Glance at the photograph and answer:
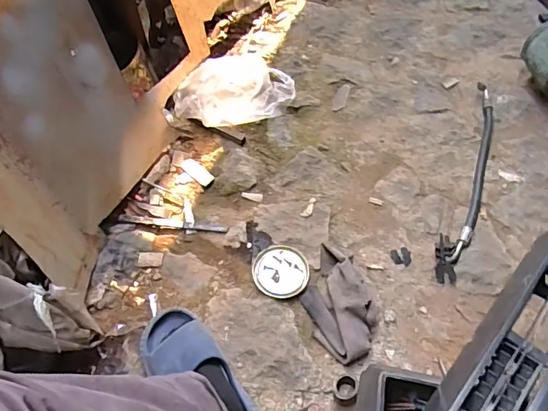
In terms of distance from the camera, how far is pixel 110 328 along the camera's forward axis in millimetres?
840

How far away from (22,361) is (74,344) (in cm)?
7.5

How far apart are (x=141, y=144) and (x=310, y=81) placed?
1.477 ft

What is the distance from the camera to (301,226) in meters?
0.94

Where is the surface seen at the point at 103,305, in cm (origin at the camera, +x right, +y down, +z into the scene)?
(-31.0, 18.1, 85.1)

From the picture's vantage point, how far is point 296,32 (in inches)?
49.63

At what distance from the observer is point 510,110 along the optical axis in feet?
3.70

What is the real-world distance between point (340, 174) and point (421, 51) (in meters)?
0.46

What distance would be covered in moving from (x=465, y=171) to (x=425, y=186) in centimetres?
10.5

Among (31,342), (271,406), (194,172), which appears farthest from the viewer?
(194,172)

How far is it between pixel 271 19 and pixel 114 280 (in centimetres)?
82.7

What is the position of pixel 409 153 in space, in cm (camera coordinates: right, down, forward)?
(30.6, -11.7, 106.1)

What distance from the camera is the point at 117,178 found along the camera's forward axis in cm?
93.1

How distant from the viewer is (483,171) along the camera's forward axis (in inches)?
40.44

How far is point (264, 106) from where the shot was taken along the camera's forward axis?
1.09 meters

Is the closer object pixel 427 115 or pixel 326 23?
pixel 427 115

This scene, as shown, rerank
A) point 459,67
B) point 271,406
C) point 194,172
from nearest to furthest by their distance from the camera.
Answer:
point 271,406 → point 194,172 → point 459,67

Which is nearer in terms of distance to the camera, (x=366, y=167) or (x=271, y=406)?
(x=271, y=406)

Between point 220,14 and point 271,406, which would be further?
point 220,14

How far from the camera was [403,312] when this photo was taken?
0.87 metres

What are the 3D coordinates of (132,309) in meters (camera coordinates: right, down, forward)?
(-0.259, 0.190, 0.861)

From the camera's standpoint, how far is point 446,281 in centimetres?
90.2

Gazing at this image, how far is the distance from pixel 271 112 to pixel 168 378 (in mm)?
664
